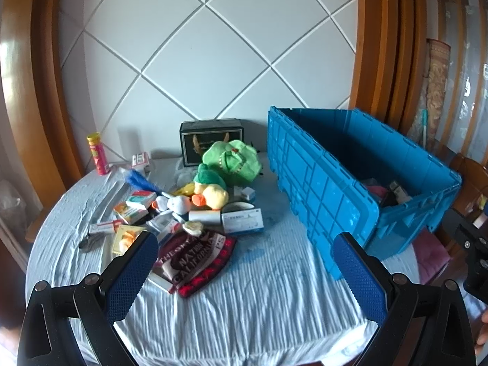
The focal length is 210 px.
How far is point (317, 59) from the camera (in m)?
0.891
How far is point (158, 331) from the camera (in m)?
0.351
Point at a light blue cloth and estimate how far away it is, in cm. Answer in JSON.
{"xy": [274, 310], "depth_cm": 42.0}
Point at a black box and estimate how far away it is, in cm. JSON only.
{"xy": [197, 135], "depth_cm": 86.8}
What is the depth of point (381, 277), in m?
0.067
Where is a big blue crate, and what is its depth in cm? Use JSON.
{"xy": [322, 154], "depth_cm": 44.2}
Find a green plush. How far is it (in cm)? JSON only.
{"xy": [207, 176], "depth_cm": 70.4}
